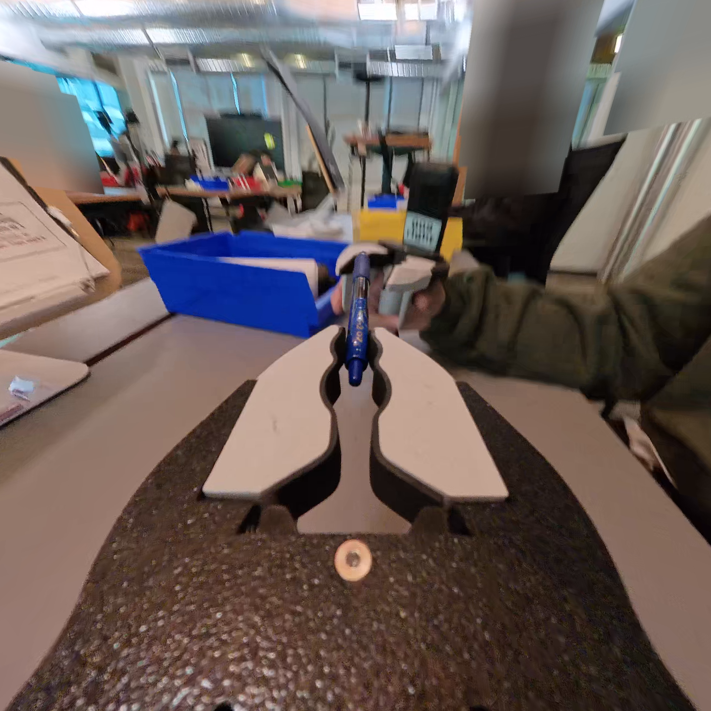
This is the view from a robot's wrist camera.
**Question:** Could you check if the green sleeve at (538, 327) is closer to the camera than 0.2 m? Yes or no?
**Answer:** No.

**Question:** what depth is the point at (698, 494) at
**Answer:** Looks like 23.3 cm.

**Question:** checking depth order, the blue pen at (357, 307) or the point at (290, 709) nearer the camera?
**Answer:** The closer one is the point at (290, 709).

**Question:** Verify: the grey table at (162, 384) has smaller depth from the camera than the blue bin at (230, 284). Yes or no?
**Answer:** Yes.

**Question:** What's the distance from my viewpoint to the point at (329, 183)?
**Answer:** Maybe 109.8 cm.

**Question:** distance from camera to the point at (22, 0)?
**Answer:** I'd say 411.9 cm.

